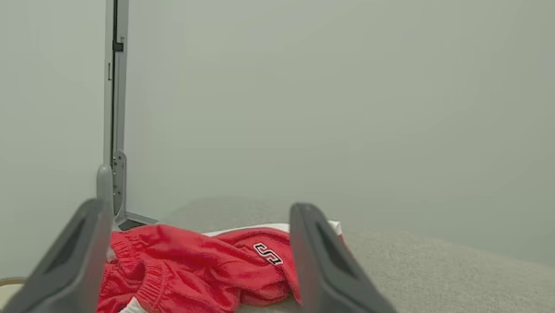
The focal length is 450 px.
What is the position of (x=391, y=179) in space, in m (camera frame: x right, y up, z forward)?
(0.218, -0.047, 0.940)

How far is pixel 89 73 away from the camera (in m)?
0.827

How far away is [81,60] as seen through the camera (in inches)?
31.35

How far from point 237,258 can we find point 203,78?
66.4 cm

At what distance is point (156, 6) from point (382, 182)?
1.933 ft

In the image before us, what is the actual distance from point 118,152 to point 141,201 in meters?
0.136

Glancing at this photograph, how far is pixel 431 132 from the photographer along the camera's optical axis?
0.902m

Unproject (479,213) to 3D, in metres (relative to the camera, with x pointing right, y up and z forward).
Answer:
(0.373, -0.110, 0.921)

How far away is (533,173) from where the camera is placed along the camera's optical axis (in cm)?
88.5

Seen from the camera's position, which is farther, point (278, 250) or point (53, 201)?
point (53, 201)

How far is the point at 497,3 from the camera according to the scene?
2.726ft

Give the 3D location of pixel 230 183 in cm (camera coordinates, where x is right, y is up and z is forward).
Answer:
(-10.4, -6.0, 101.7)

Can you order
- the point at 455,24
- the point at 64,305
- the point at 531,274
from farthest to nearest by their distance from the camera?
the point at 455,24 > the point at 531,274 > the point at 64,305

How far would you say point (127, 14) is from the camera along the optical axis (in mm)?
965

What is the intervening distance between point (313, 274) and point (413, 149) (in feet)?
2.825

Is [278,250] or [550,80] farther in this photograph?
[550,80]

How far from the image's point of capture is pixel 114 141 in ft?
3.399

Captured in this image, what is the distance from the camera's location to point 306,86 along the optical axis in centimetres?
92.9

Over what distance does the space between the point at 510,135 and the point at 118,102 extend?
78.8cm

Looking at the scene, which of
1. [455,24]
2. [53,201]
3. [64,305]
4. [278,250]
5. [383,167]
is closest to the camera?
[64,305]

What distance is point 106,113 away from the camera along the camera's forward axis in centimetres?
91.0

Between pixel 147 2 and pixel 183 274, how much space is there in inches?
29.72
